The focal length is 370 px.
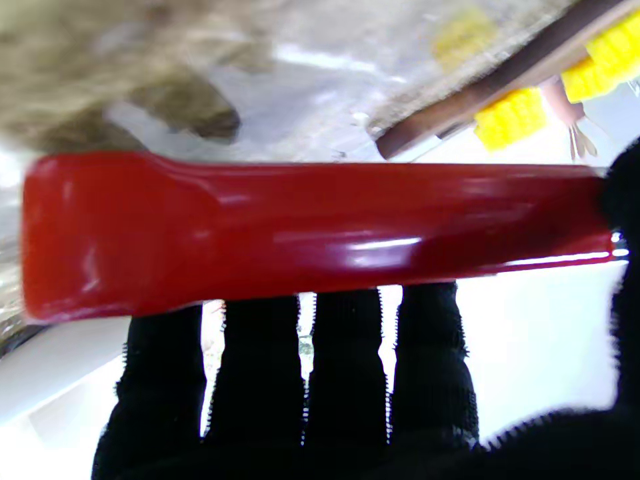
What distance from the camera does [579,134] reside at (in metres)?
0.74

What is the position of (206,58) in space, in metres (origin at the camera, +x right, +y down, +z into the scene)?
(-0.021, -0.034, 0.069)

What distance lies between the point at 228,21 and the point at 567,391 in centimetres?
88.5

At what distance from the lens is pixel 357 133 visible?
0.18 m

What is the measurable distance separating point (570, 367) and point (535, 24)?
752 mm

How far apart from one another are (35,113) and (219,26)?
1.27 inches

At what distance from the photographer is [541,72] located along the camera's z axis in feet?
0.75

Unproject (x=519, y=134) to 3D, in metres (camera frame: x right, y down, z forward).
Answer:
(0.151, -0.080, 0.264)

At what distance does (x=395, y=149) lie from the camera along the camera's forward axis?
0.23 m

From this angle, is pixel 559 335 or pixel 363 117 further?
pixel 559 335

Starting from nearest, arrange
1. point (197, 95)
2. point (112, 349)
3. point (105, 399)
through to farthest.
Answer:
point (197, 95) < point (112, 349) < point (105, 399)

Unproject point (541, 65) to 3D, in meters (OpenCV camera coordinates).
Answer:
(0.132, -0.104, 0.206)

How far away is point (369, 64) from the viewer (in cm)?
11.1

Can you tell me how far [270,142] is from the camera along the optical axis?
0.13m

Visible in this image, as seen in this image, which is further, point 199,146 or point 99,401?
point 99,401

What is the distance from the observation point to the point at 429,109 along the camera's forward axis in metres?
0.22

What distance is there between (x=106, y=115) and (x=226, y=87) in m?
0.03

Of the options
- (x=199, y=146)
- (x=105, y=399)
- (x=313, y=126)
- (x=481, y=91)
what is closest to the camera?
(x=199, y=146)

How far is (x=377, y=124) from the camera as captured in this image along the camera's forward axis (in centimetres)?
18.9

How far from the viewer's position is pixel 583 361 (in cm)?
69.2

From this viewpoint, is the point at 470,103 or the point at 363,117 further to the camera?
the point at 470,103

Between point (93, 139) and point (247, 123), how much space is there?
4.1cm

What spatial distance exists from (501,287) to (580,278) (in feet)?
0.53
